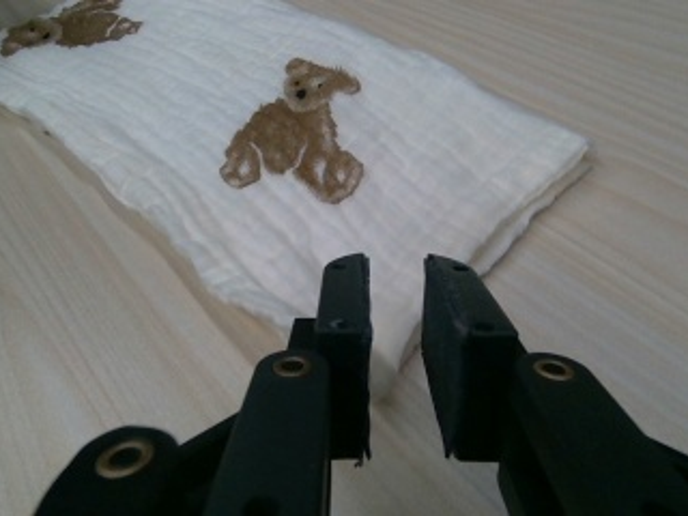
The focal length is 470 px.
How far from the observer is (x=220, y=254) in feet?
0.56

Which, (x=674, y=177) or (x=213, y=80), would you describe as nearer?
(x=674, y=177)

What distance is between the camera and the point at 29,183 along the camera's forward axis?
0.679ft

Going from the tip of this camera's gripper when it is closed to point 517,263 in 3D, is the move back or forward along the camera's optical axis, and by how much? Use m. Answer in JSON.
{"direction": "forward", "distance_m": 0.044}

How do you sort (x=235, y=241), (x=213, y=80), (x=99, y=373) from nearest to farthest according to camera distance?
(x=99, y=373)
(x=235, y=241)
(x=213, y=80)

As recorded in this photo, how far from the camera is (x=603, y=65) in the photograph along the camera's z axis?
20.9 centimetres

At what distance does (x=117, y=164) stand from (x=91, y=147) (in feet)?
0.07

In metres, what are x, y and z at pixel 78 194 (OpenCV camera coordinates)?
(-0.113, -0.027, 0.199)

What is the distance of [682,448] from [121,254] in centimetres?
18.8

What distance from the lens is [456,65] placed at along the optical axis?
0.22 metres

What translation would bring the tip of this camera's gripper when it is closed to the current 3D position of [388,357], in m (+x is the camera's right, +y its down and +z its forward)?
(0.003, 0.023, 0.025)

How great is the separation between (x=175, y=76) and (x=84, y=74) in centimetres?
5.5

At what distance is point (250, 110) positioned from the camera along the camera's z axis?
8.47 inches

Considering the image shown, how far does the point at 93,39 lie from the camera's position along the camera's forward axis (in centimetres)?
27.0

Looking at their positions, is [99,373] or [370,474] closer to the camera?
[370,474]

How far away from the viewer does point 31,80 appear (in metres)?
0.25

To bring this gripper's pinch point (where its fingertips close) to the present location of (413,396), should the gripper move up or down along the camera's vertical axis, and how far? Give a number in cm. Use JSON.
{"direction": "down", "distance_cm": 3.4}

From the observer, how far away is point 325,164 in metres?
0.19

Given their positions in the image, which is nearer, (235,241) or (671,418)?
(671,418)

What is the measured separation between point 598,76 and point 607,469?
0.673 ft

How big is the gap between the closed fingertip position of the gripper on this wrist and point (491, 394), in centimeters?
4.5

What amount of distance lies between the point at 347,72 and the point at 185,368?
155 millimetres

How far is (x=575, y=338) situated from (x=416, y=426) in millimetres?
55

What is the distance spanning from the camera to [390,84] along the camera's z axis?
8.53 inches

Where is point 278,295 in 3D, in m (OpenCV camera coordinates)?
(-0.022, 0.013, 0.159)

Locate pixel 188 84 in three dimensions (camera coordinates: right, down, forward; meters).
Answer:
(-0.079, -0.087, 0.235)

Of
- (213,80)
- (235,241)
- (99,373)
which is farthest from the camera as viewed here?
(213,80)
